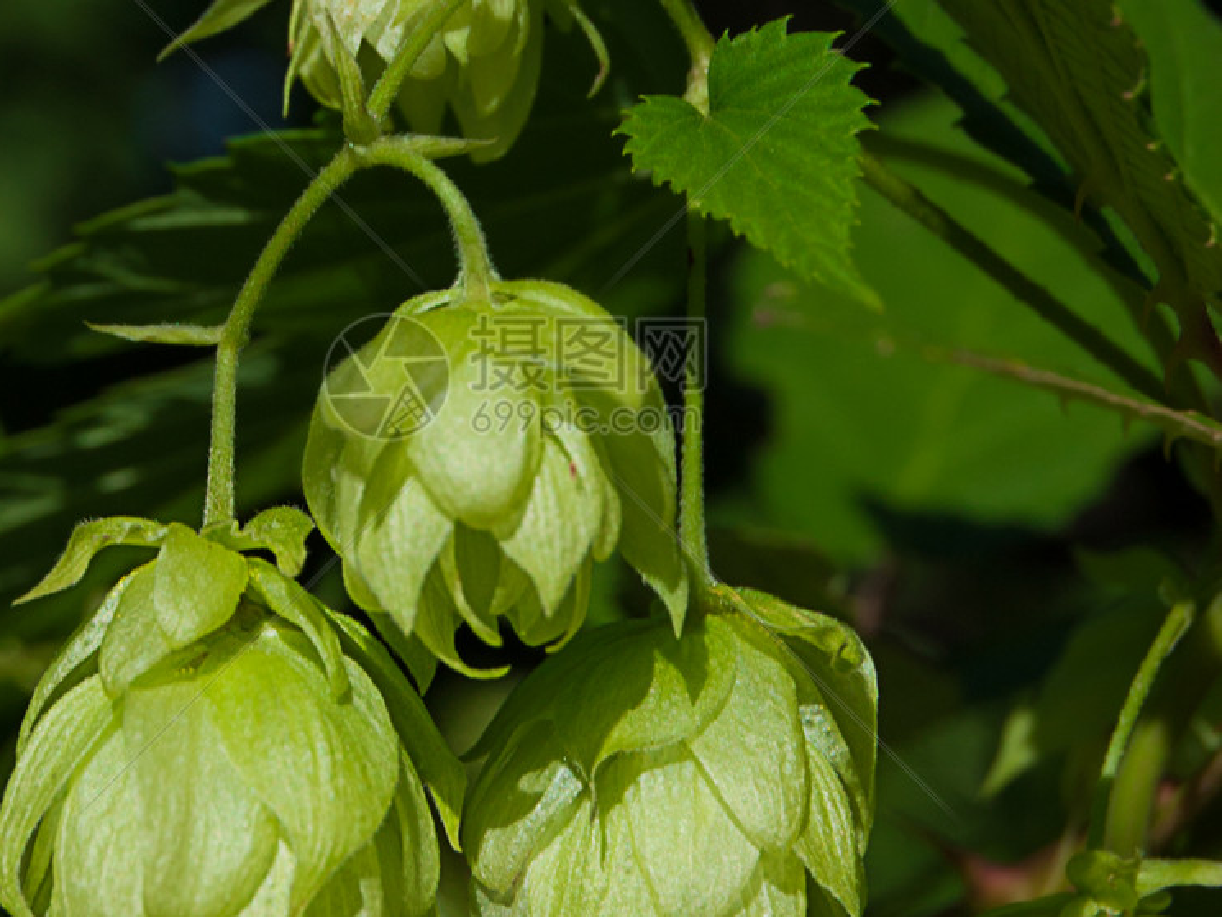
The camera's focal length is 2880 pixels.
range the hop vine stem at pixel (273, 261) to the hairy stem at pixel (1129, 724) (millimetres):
66
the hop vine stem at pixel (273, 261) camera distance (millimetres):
174
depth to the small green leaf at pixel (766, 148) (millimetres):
184
